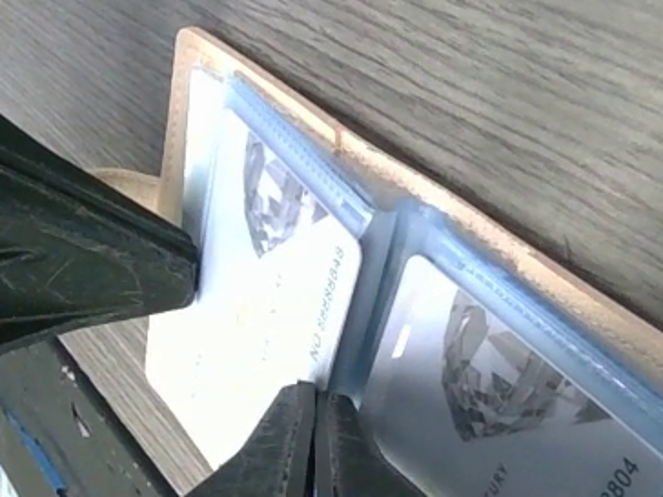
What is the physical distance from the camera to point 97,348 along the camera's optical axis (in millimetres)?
262

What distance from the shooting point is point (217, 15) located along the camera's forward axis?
0.578ft

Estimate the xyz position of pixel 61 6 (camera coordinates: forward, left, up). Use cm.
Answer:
(23.5, 7.9, 7.0)

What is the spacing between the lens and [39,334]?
17.8 centimetres

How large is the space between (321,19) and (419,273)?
0.054 m

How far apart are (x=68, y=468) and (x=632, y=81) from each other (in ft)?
0.882

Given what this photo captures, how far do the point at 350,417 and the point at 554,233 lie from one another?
1.66 inches

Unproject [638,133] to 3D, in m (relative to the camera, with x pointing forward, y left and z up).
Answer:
(0.107, -0.041, 0.015)

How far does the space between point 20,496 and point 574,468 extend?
0.306 meters

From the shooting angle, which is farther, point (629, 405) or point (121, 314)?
point (121, 314)

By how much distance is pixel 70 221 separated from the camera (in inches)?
6.44

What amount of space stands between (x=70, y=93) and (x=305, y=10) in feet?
0.376

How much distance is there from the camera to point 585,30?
0.111 m

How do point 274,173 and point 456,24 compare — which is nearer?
point 456,24

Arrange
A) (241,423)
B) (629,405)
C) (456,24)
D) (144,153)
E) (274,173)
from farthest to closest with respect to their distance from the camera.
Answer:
1. (144,153)
2. (241,423)
3. (274,173)
4. (456,24)
5. (629,405)

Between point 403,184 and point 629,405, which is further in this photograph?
point 403,184

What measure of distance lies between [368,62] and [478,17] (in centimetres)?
2.5

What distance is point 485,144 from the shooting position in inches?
4.98

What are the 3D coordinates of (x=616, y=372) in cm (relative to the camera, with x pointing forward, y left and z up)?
(10.6, -3.9, -1.7)

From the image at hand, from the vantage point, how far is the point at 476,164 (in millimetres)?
128

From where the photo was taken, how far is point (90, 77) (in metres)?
0.229

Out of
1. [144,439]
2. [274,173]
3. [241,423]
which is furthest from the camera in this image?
[144,439]

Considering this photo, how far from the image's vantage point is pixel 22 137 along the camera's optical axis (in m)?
0.168
